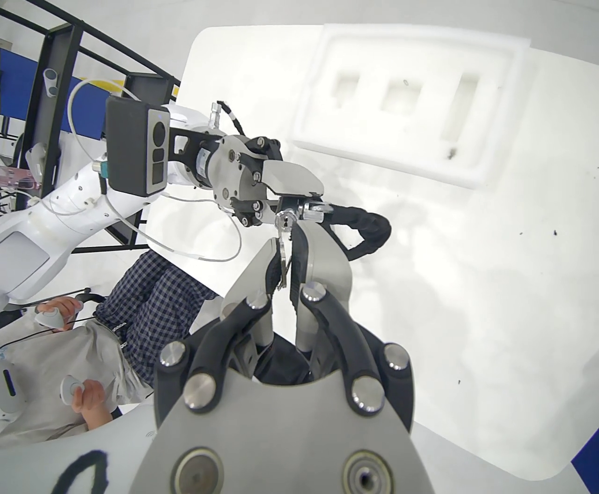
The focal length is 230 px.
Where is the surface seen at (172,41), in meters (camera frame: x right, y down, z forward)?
(-0.817, -1.310, 1.403)

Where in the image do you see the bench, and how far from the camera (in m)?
[467, 290], 0.326 m

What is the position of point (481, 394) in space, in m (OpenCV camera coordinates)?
(0.290, 0.244, 0.317)

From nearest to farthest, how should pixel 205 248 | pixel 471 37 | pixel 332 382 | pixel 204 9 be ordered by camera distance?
1. pixel 332 382
2. pixel 471 37
3. pixel 205 248
4. pixel 204 9

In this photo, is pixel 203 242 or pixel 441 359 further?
pixel 203 242

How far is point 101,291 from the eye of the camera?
1.72m

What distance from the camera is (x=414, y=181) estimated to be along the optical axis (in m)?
0.35

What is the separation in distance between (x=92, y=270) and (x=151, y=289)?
5.098 ft

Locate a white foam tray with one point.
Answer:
(422, 145)

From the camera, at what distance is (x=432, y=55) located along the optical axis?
306 millimetres

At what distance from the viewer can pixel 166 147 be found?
0.588 ft

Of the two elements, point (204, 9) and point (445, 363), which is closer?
point (445, 363)

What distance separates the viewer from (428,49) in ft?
1.00

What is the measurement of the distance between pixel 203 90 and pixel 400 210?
1.733ft

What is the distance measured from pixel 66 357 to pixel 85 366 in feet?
0.19

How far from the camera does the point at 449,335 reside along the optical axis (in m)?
0.34

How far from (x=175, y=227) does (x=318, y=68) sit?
0.49 m

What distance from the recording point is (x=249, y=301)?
8.5 centimetres

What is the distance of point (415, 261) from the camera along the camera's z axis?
1.166ft
